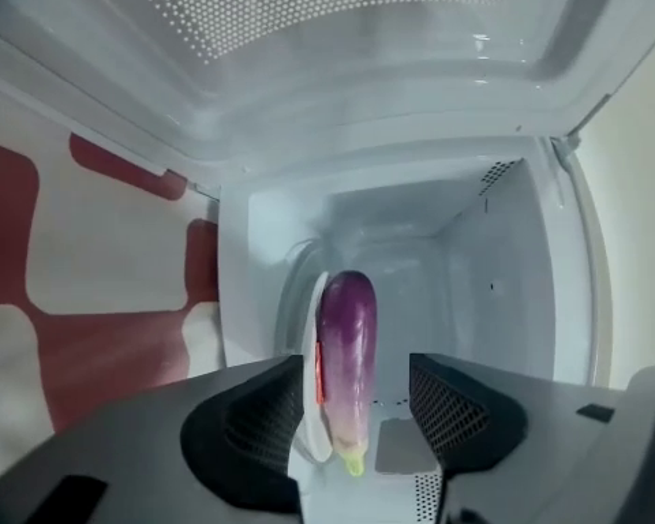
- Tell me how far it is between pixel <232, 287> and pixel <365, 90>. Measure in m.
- Approximately 0.131 m.
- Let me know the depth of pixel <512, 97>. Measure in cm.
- Approximately 5.2 cm.
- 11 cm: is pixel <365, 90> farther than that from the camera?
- No.
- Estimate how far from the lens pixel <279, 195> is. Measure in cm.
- Approximately 14.4 cm.
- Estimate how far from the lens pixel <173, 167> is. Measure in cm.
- Approximately 10.2 cm.
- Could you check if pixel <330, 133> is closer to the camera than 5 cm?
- No.
